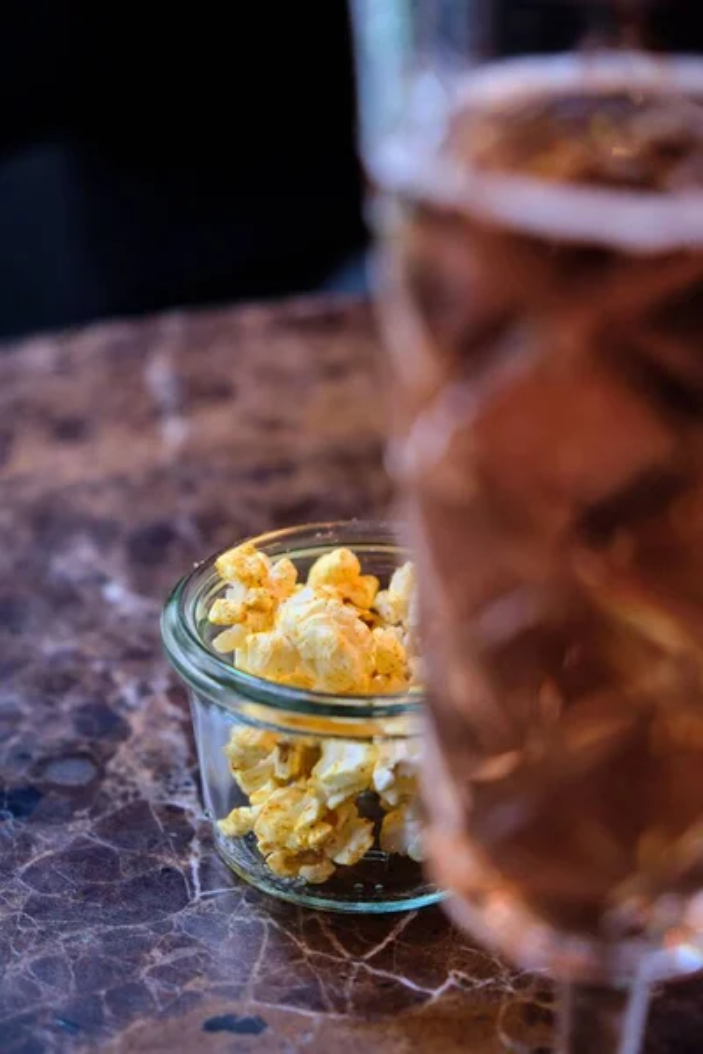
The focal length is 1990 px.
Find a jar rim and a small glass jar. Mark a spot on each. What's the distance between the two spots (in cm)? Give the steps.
Jar rim: pixel (250, 684), depth: about 37.8 cm
Small glass jar: pixel (296, 726), depth: about 37.5 cm
Difference across the image: about 1.2 cm
Depth difference = 37.8 - 37.5 = 0.3 cm
Straight-line distance = sqrt(difference across the image^2 + depth difference^2) = sqrt(1.2^2 + 0.3^2) = 1.2 cm
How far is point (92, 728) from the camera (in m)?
0.459
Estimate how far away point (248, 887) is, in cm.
39.7
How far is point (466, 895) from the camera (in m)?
0.315
